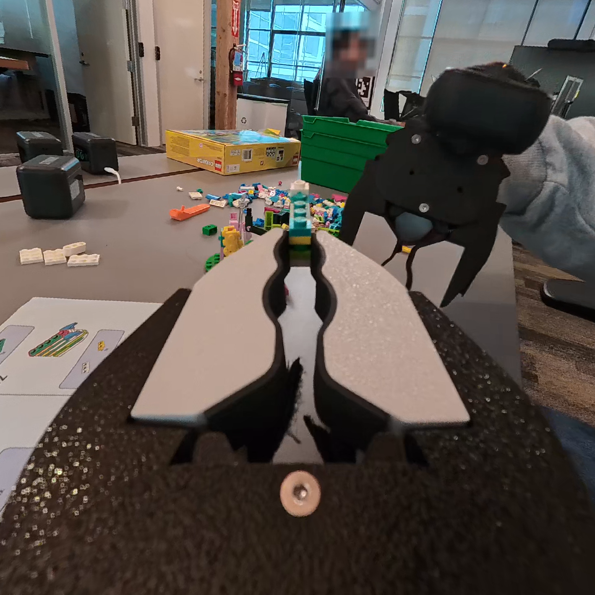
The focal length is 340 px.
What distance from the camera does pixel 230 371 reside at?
0.244 feet

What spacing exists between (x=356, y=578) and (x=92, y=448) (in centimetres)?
4.6

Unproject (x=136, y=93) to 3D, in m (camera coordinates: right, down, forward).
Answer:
(-2.026, -2.579, 3.952)

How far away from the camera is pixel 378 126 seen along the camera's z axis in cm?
75.0

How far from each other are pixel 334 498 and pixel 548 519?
0.032 m

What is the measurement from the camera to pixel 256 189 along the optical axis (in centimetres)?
58.0

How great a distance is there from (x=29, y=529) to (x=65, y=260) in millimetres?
320

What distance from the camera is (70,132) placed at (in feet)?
11.275

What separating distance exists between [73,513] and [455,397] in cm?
6.8

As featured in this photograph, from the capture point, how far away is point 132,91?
3944 mm

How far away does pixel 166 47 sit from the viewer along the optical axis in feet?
13.018

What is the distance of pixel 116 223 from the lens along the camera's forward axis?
400 mm

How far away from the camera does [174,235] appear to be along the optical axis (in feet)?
1.289

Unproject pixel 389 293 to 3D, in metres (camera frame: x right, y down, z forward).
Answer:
(0.026, -0.002, 0.095)

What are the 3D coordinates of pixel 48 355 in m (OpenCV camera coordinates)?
(-0.156, 0.034, 0.218)

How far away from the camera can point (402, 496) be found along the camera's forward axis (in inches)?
2.10
